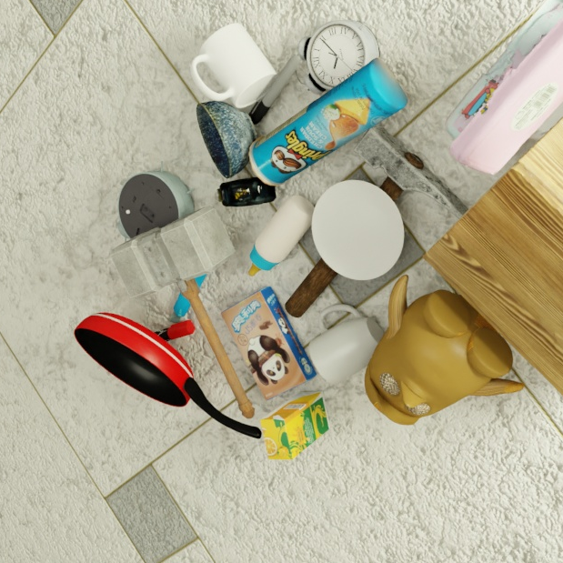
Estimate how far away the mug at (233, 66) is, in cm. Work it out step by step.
Edges: (206, 39), (253, 104)
Actual size ≈ 11.1 cm
Size in the image = √((253 - 206)² + (104 - 39)²) = 80 px
Focal length ≈ 830 px
Depth = focal length × actual size / size in the image = 830 × 11.1 / 80 = 115.2 cm
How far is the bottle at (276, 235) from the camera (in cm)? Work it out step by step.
Edges: (307, 198), (251, 275)
Actual size ≈ 13.7 cm
Size in the image = √((307 - 251)² + (275 - 198)²) = 95 px
Depth = focal length × actual size / size in the image = 830 × 13.7 / 95 = 119.7 cm
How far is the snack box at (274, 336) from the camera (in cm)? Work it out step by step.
Edges: (245, 299), (292, 388)
Actual size ≈ 15.1 cm
Size in the image = √((292 - 245)² + (388 - 299)²) = 101 px
Depth = focal length × actual size / size in the image = 830 × 15.1 / 101 = 124.1 cm
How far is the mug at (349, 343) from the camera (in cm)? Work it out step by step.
Edges: (360, 311), (325, 380)
Actual size ≈ 10.8 cm
Size in the image = √((360 - 325)² + (380 - 311)²) = 77 px
Depth = focal length × actual size / size in the image = 830 × 10.8 / 77 = 116.4 cm
